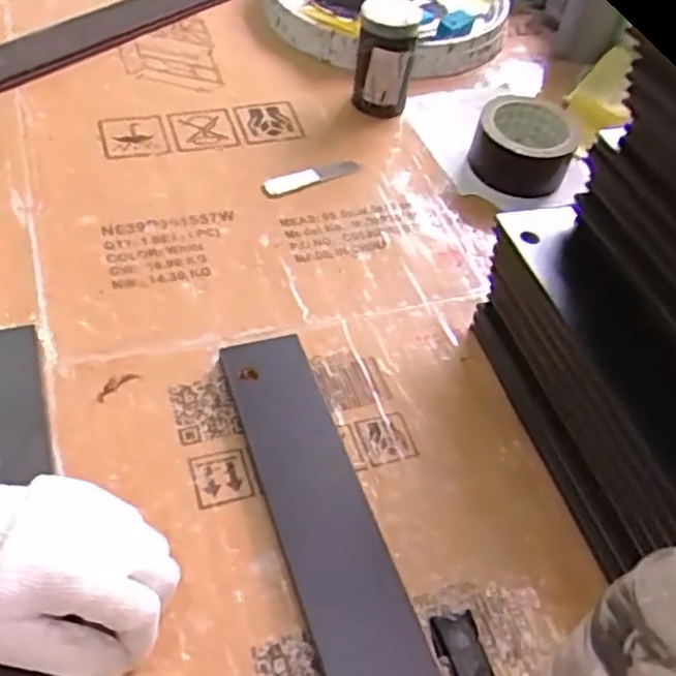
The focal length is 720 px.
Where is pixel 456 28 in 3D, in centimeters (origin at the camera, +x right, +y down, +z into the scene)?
(12.2, -31.9, 73.8)

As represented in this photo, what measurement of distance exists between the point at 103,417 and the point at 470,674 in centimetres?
28.4

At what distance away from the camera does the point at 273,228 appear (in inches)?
24.05

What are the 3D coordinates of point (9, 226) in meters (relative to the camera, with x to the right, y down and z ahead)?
(-0.274, -0.093, 0.597)

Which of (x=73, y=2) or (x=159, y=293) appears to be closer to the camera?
(x=159, y=293)

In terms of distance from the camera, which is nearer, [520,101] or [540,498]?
[540,498]

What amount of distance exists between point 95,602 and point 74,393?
178 millimetres

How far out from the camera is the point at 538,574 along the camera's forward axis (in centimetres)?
43.7

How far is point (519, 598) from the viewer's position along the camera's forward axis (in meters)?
0.428

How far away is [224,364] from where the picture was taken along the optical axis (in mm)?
520

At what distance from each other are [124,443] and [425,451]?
0.203 meters

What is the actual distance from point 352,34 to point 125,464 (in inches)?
18.70

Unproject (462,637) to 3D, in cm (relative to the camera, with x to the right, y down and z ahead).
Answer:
(7.2, 17.3, 41.5)

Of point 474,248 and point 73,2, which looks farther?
point 73,2

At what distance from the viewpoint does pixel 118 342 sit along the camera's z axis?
1.750ft

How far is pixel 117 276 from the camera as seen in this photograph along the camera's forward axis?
0.569 meters

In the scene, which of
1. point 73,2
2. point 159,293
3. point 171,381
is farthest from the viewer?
point 73,2

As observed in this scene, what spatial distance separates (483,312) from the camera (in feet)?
1.796

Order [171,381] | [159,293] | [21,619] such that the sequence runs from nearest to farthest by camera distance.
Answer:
[21,619], [171,381], [159,293]

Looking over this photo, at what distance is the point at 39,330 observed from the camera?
1.729 ft

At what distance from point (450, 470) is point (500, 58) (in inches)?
19.45

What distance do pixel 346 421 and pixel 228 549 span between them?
4.72 inches

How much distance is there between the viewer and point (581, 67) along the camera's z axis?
2.523ft
